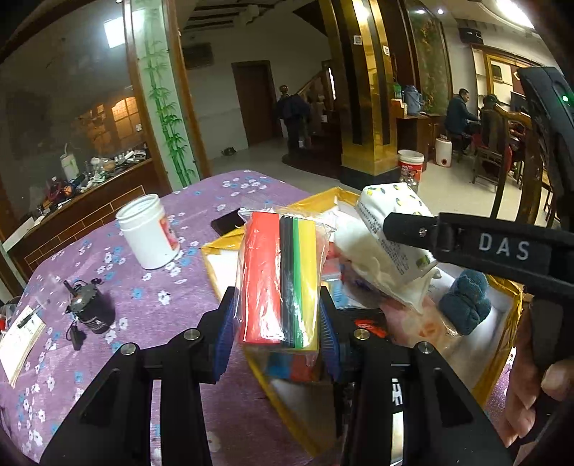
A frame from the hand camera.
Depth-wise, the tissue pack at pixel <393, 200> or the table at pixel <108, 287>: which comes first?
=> the tissue pack
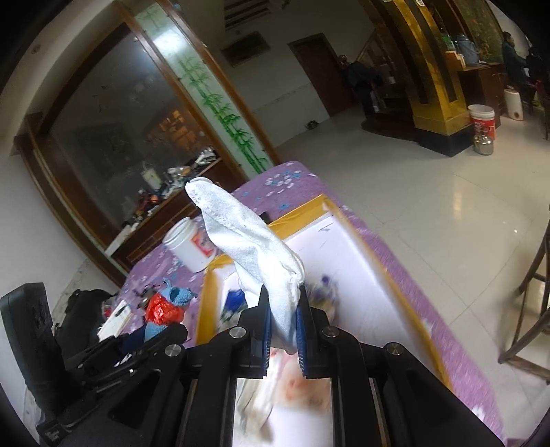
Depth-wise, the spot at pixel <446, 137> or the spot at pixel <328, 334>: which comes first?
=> the spot at pixel <328, 334>
